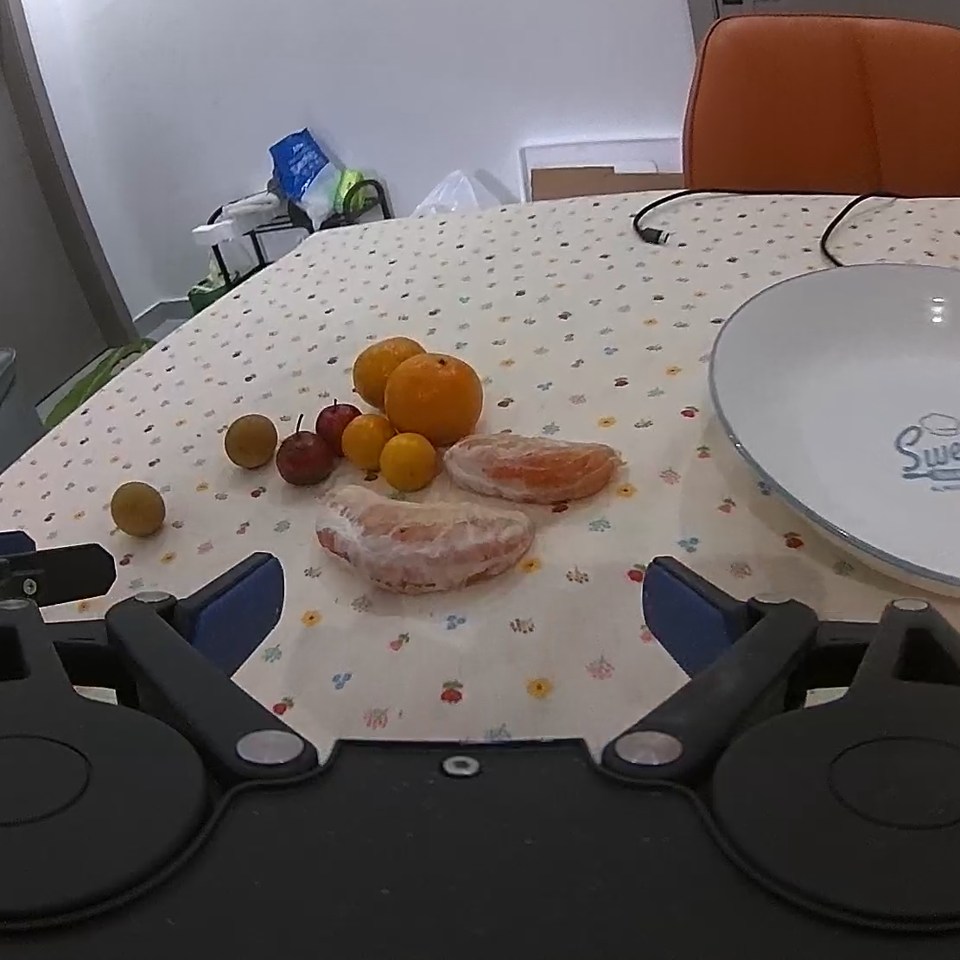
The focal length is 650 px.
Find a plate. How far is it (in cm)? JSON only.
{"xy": [944, 419], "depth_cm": 21.8}
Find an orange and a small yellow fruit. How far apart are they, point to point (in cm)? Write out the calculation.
Orange: at (435, 392), depth: about 27.8 cm
Small yellow fruit: at (406, 458), depth: about 26.4 cm
Offset in the image plane: about 2.9 cm
Depth offset = 27.8 - 26.4 = 1.4 cm
Total distance = sqrt(offset in the image plane^2 + depth offset^2) = sqrt(2.9^2 + 1.4^2) = 3.2 cm
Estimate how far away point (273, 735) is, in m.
0.058
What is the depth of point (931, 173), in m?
0.537
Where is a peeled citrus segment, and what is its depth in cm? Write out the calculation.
Pixel: (530, 470)
Edge pixels: (443, 459), (611, 478)
Size in the image = sqrt((611 - 443)^2 + (478 - 459)^2) = 169 px
Physical size: about 6.8 cm
Depth = focal length * physical size / size in the image = 650 * 6.8 / 169 = 26.2 cm
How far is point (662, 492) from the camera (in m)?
0.236
